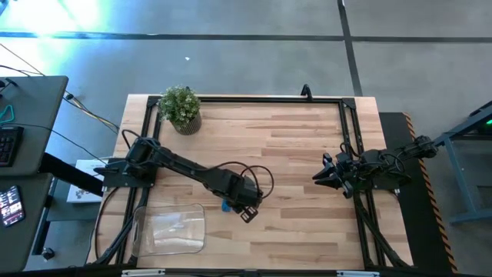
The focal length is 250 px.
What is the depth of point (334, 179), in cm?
82.0
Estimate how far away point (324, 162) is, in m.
0.94
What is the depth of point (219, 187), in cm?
68.2
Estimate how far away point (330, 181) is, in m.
0.84
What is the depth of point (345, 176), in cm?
83.3
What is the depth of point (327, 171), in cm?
86.5
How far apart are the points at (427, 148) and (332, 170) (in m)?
0.35
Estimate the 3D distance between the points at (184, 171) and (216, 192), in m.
0.11
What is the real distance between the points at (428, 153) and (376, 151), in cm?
28.8
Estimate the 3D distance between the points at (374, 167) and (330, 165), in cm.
14.1
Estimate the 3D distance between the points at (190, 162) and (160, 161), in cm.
7.9
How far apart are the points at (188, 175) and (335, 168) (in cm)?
50.4
